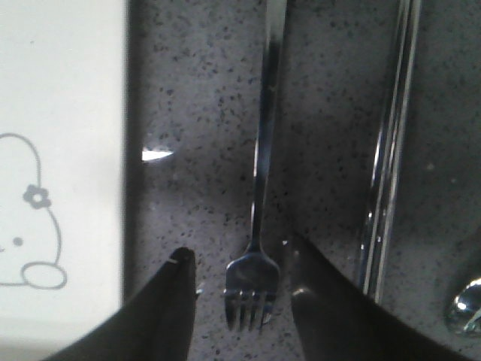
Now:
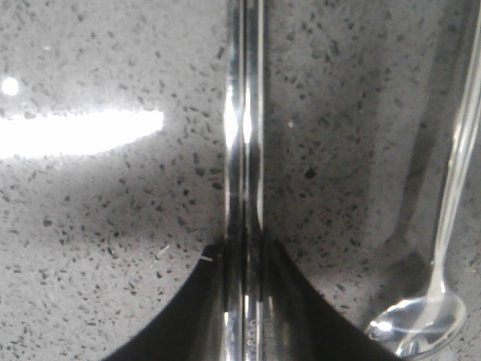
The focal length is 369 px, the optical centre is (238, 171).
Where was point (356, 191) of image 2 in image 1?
[462, 185]
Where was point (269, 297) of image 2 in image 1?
on the gripper
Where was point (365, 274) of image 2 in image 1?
[460, 254]
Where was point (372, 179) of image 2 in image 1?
[474, 177]
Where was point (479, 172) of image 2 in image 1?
out of view
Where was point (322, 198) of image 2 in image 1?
[436, 187]
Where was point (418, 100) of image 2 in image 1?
out of view
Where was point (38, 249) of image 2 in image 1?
[229, 197]
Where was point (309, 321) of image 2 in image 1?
on the gripper
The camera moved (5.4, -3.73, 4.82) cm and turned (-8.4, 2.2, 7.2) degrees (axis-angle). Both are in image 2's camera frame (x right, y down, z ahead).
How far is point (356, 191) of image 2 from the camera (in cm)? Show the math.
In image 1: (462, 185)
Lens distortion: small
Corrected for the turn = (462, 185) rotated by (8.4, -2.2, -7.2) degrees = (442, 104)
Shift in y = 104 − 191 = -87 px
Pixels from centre = 104 − 171 = -67 px
Depth = (focal length × move down − pixels from centre × move ahead) ÷ shift = (369 × (-3.73) − (-67) × 4.82) ÷ (-87) = (-1376.37 − (-322.94)) ÷ (-87) = -1053.43 ÷ (-87) = 12.1 cm
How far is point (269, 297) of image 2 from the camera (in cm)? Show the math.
In image 1: it moves with the camera, so can't triangulate
Depth ≈ 9.6 cm
